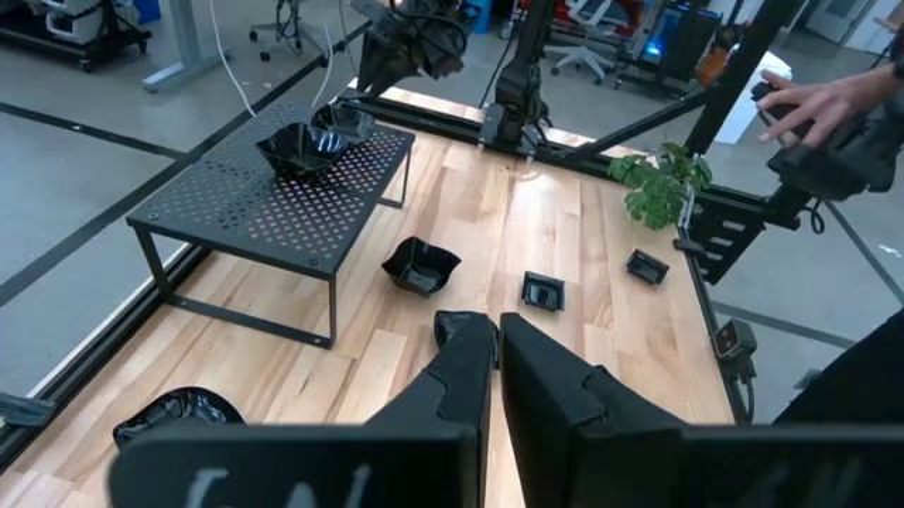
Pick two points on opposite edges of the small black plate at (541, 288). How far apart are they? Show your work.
Physical span ≈ 5.9 cm
Edges: (523, 286), (562, 297)
Apparent span = √((562 − 523)² + (297 − 286)²) = 41 px
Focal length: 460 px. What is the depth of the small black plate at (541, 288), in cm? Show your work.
Depth = focal length × physical span ÷ apparent span = 460 × 5.9 ÷ 41 = 66.2 cm
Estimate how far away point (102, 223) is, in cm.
172.6
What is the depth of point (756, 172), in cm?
306.4
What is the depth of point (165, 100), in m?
2.42
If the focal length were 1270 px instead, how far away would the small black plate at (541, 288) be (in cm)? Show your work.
Depth = focal length × physical span ÷ apparent span = 1270 × 5.9 ÷ 41 = 182.8 cm
